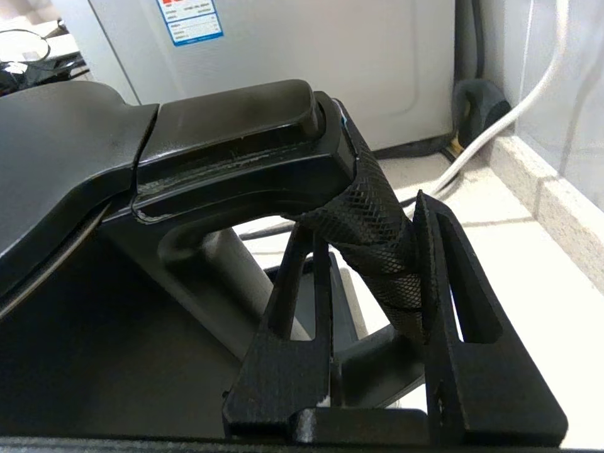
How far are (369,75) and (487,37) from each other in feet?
0.40

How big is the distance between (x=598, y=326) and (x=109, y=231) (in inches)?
12.27

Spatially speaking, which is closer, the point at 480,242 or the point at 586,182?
the point at 586,182

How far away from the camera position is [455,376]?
6.9cm

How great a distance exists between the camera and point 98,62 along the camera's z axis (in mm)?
362

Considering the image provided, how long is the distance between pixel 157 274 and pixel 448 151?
0.41 m

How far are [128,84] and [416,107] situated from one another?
0.902 ft

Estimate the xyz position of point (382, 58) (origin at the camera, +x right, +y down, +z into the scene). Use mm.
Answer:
(76, -158, 378)

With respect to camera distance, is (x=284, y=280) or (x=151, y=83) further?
(x=151, y=83)

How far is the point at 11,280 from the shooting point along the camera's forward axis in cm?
7.9

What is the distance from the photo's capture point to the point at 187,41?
35.6 cm

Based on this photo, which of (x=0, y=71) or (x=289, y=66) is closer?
(x=289, y=66)

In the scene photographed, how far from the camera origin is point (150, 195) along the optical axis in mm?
84

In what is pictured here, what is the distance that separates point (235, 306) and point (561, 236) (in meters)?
0.31

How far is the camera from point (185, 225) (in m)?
0.09

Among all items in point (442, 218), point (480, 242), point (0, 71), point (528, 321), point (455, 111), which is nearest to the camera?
point (442, 218)

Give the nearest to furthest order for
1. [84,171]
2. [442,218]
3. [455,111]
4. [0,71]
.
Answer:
[84,171], [442,218], [455,111], [0,71]

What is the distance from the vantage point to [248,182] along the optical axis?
8.4 cm

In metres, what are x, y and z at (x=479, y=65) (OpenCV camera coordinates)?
(0.174, -0.159, 0.387)

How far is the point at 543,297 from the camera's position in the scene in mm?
293

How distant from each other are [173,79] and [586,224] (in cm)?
36.4

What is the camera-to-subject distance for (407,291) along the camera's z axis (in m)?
0.11

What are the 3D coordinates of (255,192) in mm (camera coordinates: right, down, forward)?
(-9, -7, 85)
